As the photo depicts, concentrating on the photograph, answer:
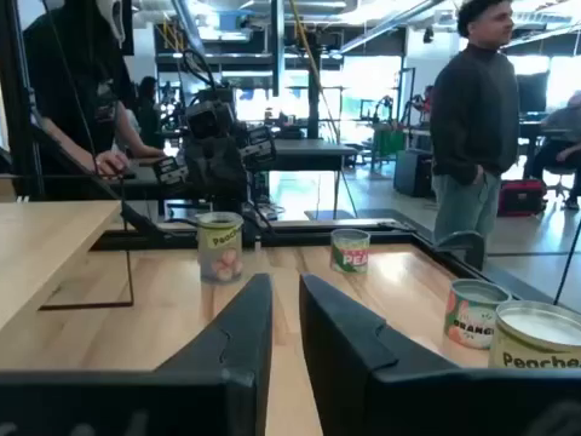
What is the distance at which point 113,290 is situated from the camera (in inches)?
21.65

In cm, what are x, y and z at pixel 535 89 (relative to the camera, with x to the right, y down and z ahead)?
(258.8, -136.9, 442.7)

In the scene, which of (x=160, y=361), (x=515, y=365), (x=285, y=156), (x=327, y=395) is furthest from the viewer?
(x=285, y=156)

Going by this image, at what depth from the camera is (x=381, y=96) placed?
4979 millimetres

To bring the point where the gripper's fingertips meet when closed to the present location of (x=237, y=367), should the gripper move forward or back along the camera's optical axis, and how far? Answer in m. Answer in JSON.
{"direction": "back", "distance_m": 0.051}

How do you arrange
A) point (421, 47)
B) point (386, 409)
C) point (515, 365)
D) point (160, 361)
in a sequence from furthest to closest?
point (421, 47) > point (160, 361) > point (515, 365) > point (386, 409)

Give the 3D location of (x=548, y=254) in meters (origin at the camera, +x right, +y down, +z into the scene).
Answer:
(2.035, 0.294, 3.302)

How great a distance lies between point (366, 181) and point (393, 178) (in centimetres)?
38.6

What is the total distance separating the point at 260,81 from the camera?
4199 mm

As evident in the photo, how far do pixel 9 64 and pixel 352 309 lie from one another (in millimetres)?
754

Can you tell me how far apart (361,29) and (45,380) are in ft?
17.650

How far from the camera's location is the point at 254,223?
0.781 meters

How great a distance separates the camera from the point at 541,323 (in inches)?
12.53

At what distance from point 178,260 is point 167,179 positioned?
16.3cm

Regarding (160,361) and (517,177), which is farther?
(517,177)

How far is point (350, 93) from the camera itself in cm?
494.7

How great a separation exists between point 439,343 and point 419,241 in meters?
0.348

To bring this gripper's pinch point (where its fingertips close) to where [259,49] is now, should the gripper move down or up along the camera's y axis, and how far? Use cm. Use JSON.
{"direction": "up", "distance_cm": 191.7}

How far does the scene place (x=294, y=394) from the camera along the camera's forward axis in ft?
1.198

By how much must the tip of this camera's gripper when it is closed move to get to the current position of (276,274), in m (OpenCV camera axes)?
(-0.024, 0.071, 0.524)

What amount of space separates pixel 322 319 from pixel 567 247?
4.078 meters

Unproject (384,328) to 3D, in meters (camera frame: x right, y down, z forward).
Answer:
(0.017, 0.020, 0.074)

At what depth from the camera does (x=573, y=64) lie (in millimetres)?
4468

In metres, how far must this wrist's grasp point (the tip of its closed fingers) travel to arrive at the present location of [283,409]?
0.279

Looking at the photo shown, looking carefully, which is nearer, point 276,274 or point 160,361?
point 160,361

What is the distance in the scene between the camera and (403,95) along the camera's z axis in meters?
5.020

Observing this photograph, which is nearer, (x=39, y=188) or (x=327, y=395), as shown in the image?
(x=327, y=395)
